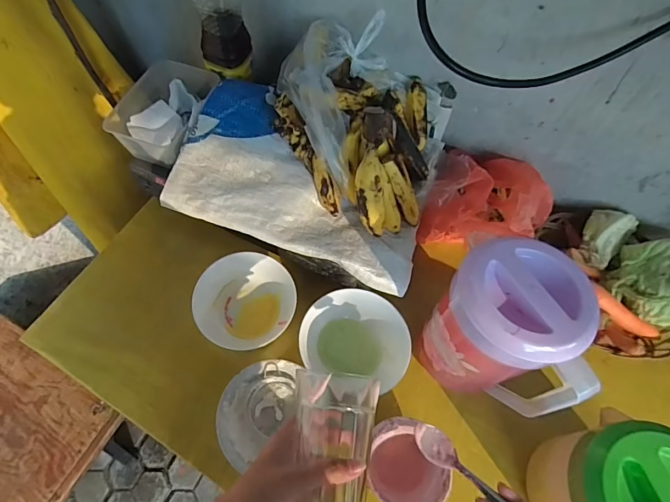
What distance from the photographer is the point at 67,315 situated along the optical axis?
59.3cm

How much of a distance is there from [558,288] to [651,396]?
1.087 feet

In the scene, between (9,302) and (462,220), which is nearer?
(462,220)

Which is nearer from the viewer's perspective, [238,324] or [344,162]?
[344,162]

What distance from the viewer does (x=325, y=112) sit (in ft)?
1.740

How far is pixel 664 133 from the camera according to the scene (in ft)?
1.784

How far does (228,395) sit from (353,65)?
464 mm

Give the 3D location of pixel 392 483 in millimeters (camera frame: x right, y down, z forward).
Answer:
(64, 274, 511)

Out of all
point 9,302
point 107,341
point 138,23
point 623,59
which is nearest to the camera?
point 623,59

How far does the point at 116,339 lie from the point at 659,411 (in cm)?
76.0

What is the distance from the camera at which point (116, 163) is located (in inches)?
33.48

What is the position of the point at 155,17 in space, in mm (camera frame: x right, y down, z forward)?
(-362, -470, 769)

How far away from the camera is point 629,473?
43.1 centimetres

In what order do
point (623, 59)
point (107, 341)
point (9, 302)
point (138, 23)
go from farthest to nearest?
point (9, 302), point (138, 23), point (107, 341), point (623, 59)

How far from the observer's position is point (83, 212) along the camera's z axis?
34.03 inches

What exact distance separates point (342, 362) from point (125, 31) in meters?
0.806

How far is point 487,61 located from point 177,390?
611 mm

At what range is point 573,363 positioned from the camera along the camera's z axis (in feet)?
1.364

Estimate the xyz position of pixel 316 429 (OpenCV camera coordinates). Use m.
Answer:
(-0.021, 0.180, 0.426)

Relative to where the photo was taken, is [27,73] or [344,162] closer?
[344,162]

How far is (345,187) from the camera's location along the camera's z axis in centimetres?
55.1

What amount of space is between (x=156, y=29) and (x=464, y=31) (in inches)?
24.26

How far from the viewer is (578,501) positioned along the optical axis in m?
0.432
